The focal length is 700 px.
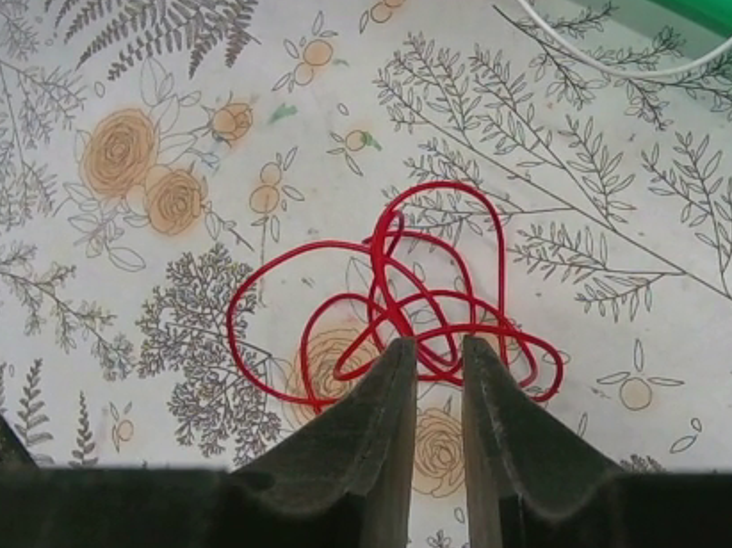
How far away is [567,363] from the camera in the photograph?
208 mm

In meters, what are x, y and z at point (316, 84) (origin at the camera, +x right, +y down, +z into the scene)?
(-0.019, -0.073, 0.271)

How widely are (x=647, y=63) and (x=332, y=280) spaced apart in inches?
5.05

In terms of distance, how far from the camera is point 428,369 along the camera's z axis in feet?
0.744

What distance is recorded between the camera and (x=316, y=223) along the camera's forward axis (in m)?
0.258

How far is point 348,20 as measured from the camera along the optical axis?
0.271 metres

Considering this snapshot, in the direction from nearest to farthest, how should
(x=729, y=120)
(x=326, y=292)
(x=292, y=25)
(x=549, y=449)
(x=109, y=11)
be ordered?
(x=549, y=449), (x=729, y=120), (x=326, y=292), (x=292, y=25), (x=109, y=11)

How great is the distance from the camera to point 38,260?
1.034ft

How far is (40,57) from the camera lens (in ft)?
1.130

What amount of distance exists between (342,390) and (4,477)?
205mm

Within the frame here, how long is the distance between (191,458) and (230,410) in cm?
2.3

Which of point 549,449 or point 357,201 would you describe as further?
point 357,201

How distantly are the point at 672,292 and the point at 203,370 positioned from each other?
166 millimetres

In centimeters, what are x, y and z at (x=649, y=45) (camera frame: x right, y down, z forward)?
(9.2, -7.4, 21.7)

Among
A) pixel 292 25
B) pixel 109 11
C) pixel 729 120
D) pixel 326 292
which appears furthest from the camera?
pixel 109 11

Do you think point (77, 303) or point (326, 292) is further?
point (77, 303)

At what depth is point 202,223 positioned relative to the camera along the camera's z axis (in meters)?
0.280

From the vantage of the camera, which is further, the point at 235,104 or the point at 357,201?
the point at 235,104

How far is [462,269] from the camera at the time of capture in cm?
22.8

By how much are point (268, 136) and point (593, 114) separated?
0.408 ft

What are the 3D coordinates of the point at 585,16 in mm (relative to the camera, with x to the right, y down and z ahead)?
(74, -87, 228)

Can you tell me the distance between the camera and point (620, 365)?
20.1cm

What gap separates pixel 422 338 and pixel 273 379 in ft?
0.190
